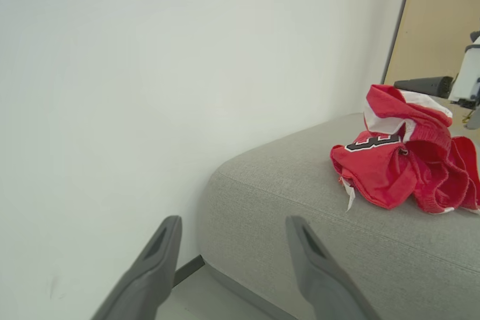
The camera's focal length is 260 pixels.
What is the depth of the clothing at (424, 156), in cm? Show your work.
Real size ≈ 15.2 cm
Edge pixels: (392, 207), (451, 114)
Size in pixels = √((451 - 392)² + (207 - 114)²) = 110 px
Depth = focal length · real size / size in pixels = 260 · 15.2 / 110 = 35.9 cm
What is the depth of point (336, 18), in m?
0.820
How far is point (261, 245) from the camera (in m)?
0.487
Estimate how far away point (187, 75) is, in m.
0.470
